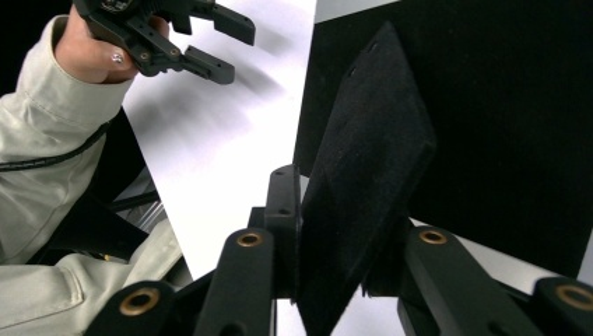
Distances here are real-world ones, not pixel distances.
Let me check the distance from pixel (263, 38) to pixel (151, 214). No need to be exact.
130 centimetres.
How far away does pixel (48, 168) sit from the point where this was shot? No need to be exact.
36 centimetres.
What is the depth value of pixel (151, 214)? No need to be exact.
141 centimetres.
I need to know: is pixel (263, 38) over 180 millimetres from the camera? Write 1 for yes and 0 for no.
1
